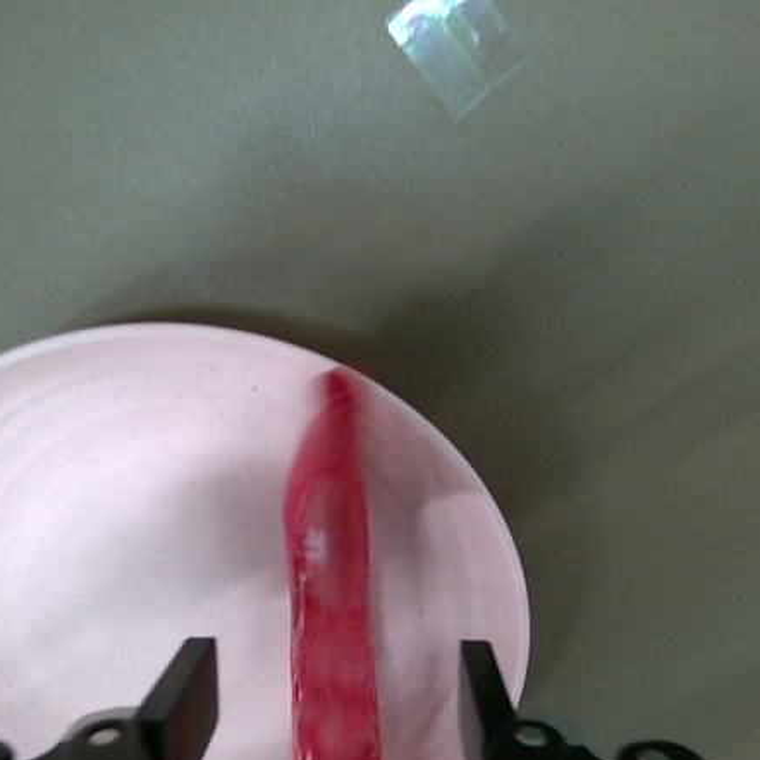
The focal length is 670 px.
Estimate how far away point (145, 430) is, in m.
0.19
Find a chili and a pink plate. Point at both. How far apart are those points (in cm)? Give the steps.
Chili: pixel (325, 585), depth: about 17.9 cm
Pink plate: pixel (49, 551), depth: about 19.7 cm
Offset across the image: about 8.4 cm
Depth offset = 19.7 - 17.9 = 1.8 cm
Straight-line distance = sqrt(offset across the image^2 + depth offset^2) = sqrt(8.4^2 + 1.8^2) = 8.6 cm
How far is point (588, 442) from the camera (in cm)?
20.3
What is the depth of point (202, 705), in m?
0.15
